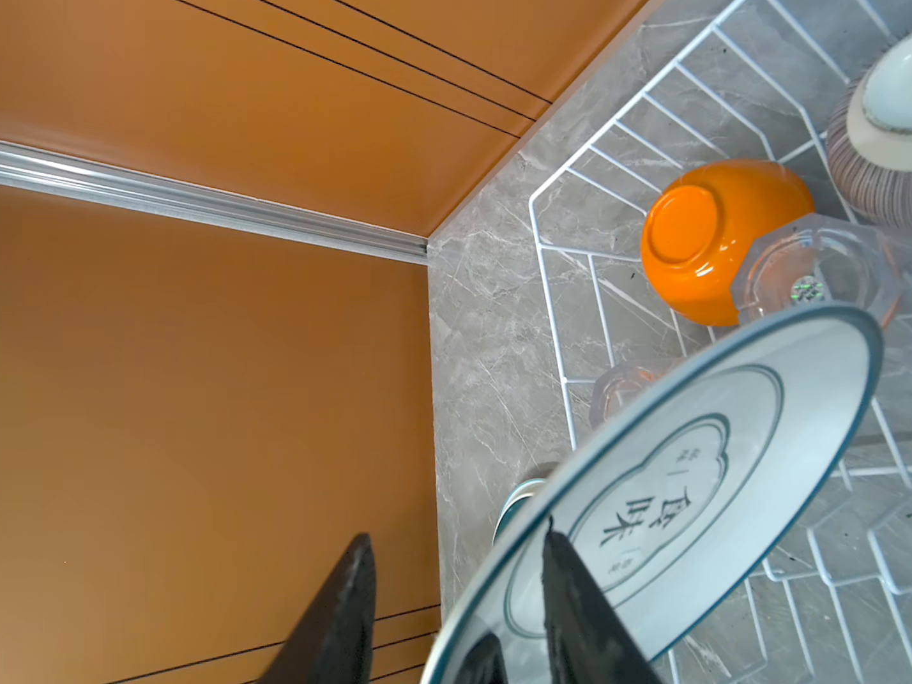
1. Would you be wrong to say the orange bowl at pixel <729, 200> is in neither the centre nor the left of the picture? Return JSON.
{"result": "no"}
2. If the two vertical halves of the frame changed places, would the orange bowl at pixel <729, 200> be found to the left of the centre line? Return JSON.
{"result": "yes"}
